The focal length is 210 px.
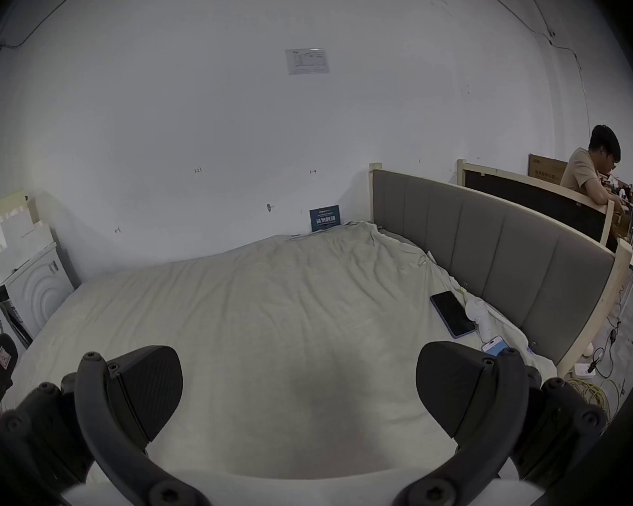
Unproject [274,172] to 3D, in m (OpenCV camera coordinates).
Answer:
(-0.222, -0.429, 1.072)

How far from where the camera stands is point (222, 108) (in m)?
0.85

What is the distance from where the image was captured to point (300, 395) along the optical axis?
1.315ft

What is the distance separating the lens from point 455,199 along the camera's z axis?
0.57 metres

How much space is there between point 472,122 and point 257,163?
5.539 ft

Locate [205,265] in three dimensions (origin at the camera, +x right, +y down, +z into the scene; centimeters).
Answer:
(-55.3, 6.6, 97.8)

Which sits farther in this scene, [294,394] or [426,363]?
[294,394]

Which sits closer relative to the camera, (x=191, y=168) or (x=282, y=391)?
(x=282, y=391)

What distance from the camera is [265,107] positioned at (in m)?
0.91

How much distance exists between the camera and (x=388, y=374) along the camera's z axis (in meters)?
0.42

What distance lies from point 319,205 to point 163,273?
0.95m

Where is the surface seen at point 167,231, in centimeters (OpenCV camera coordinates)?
(-85.7, -11.4, 103.2)

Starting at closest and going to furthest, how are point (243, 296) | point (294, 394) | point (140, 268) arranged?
point (294, 394)
point (243, 296)
point (140, 268)

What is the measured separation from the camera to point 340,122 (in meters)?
1.04

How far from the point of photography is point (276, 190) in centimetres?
111.7

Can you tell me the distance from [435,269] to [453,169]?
114.5cm

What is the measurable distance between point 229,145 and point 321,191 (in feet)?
1.85

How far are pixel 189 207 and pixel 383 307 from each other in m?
1.07

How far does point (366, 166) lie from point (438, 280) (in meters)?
0.82

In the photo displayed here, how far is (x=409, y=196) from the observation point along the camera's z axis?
823 millimetres

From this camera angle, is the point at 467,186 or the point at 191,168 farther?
the point at 467,186

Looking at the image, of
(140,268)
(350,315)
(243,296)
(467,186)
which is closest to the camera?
(350,315)

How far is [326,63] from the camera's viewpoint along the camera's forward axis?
0.86 m
